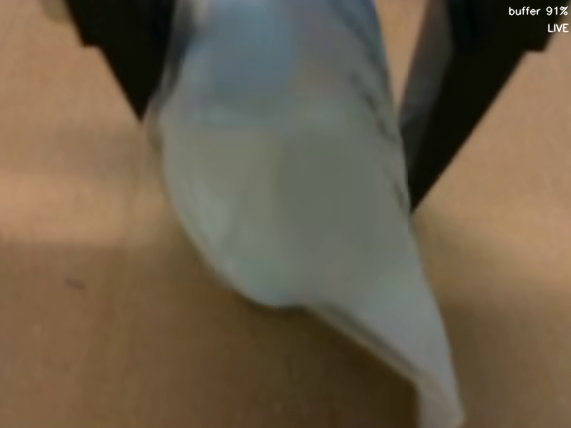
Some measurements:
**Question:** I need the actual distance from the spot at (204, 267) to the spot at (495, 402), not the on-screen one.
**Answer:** 5.5 centimetres

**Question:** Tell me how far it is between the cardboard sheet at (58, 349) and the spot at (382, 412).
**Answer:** 5.3 centimetres

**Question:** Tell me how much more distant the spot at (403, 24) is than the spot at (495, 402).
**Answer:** 5.8 centimetres

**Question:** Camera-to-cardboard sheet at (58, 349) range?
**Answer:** 10.2 centimetres

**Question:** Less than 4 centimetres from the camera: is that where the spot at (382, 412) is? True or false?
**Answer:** false

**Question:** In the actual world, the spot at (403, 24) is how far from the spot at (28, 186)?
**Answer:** 10.0 centimetres

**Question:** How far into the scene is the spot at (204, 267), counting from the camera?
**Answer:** 11.5 centimetres

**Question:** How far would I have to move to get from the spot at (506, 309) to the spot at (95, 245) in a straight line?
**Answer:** 7.6 centimetres

